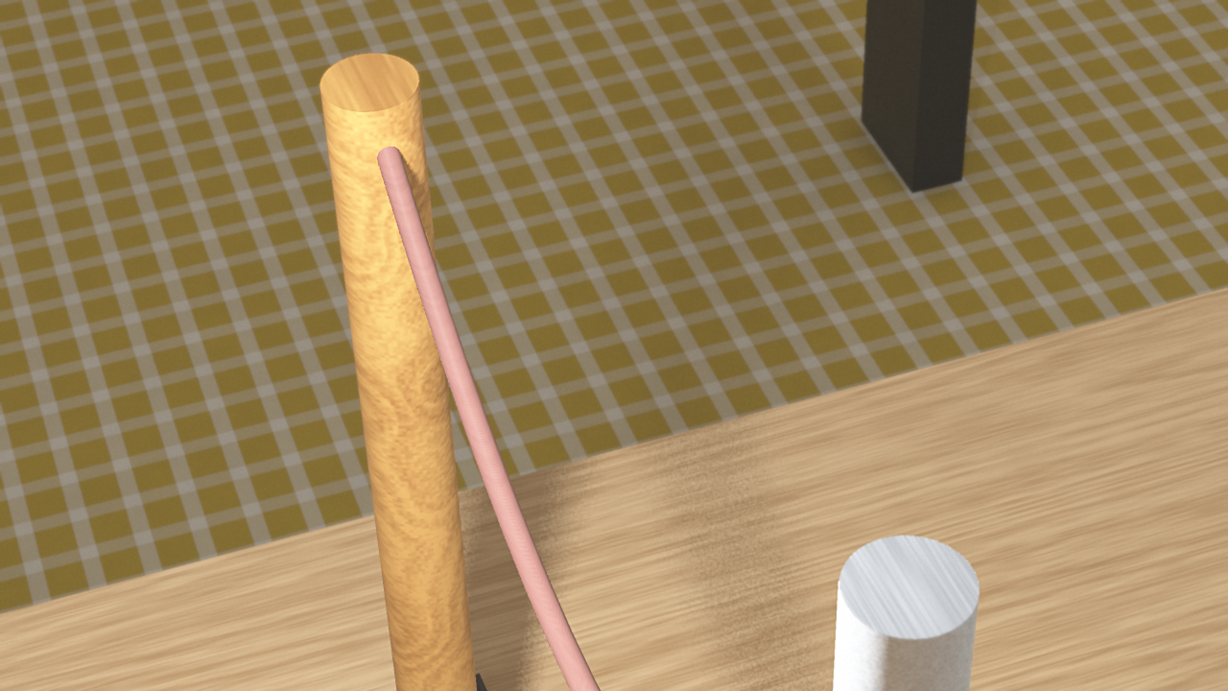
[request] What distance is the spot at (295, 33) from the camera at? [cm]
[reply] 235 cm
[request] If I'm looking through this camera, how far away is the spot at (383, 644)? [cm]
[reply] 83 cm
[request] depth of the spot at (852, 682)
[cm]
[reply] 32 cm
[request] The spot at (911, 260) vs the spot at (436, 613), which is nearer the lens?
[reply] the spot at (436, 613)
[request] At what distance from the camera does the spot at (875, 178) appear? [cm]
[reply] 217 cm
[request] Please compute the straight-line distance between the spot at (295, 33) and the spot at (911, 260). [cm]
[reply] 63 cm
